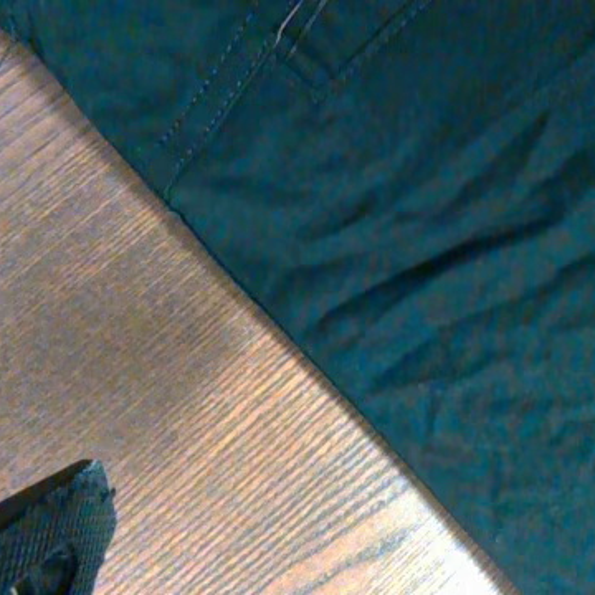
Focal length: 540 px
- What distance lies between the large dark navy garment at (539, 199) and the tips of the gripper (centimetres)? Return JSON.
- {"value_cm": 14.9}
